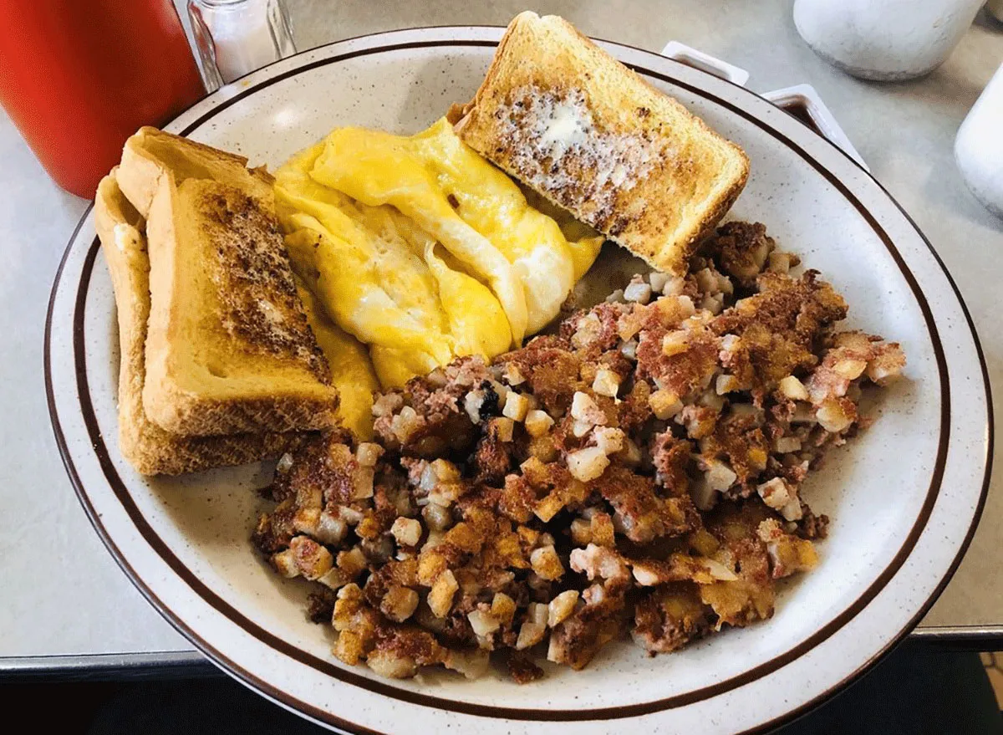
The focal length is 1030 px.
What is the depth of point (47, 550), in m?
0.340
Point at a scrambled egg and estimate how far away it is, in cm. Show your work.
Position in the image: (422, 251)
Endpoints: (275, 191), (561, 303)
Apparent size = √((561 − 275)² + (303 − 191)²) = 307 px
Physical size ≈ 11.3 cm
Distance = focal length × physical size ÷ apparent size = 1030 × 11.3 ÷ 307 = 37.9 cm
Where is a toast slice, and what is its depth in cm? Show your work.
Position in the image: (221, 298)
Endpoints: (172, 138), (260, 430)
Apparent size = √((260 − 172)² + (430 − 138)²) = 305 px
Physical size ≈ 9.8 cm
Distance = focal length × physical size ÷ apparent size = 1030 × 9.8 ÷ 305 = 33.1 cm
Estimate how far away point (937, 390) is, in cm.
34.0
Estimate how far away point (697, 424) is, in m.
0.317
